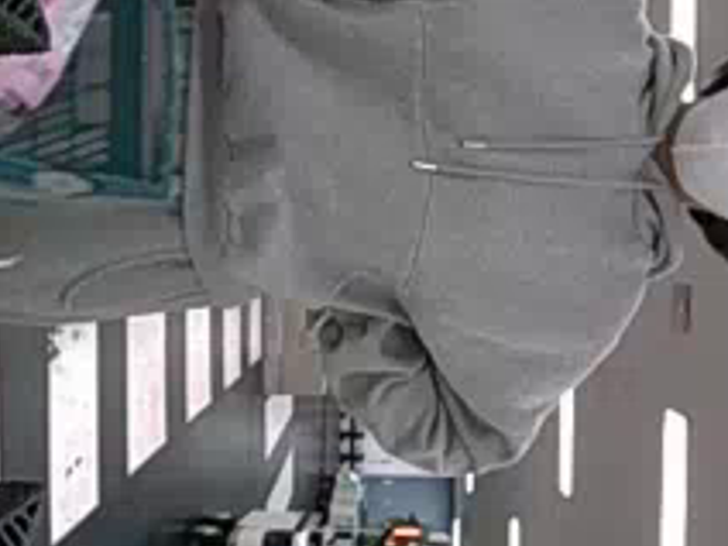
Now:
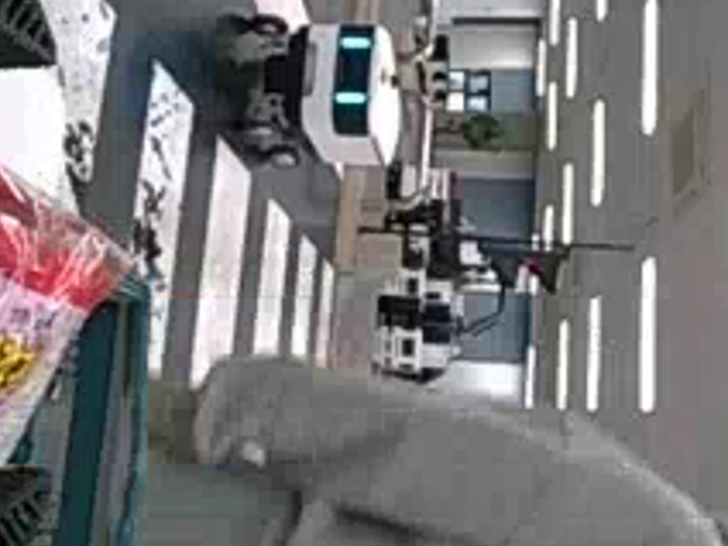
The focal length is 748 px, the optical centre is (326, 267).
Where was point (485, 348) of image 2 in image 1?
hidden
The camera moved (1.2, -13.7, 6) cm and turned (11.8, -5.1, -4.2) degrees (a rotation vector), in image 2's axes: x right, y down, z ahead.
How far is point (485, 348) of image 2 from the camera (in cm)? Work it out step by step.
Same point in image 1: hidden, so can't triangulate
Depth by eye: about 1115.2 cm
